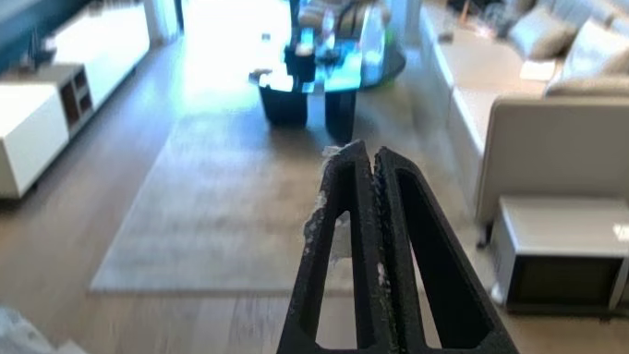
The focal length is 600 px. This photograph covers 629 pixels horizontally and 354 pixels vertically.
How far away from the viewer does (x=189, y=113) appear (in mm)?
3918

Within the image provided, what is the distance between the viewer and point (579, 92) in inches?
85.61

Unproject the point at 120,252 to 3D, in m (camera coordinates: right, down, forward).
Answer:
(-0.847, 0.331, 2.611)

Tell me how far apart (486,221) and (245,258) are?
100.5cm

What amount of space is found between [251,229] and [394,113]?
1381mm

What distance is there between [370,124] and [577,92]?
4.965 feet

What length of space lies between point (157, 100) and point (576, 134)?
2.845 metres

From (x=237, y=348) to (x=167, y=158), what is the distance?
156.9 cm

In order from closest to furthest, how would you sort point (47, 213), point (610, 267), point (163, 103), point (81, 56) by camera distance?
point (610, 267), point (47, 213), point (81, 56), point (163, 103)

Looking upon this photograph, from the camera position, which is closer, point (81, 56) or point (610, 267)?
point (610, 267)

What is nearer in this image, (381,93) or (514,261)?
(514,261)

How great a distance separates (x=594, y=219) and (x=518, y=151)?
0.361 meters

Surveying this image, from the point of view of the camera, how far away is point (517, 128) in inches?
85.67

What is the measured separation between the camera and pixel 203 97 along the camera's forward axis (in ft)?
13.672

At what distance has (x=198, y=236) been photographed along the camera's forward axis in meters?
2.703

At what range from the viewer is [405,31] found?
14.897 feet

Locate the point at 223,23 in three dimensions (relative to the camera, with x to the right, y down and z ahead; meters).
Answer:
(-0.788, -1.322, 5.200)

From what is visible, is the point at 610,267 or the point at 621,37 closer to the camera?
the point at 610,267

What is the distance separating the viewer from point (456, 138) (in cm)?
284.2

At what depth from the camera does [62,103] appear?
10.347 ft

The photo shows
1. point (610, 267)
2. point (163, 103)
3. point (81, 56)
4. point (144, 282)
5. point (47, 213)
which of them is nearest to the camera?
point (610, 267)

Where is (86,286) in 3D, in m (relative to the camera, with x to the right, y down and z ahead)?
(-0.923, 0.445, 2.415)

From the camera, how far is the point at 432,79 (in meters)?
3.680
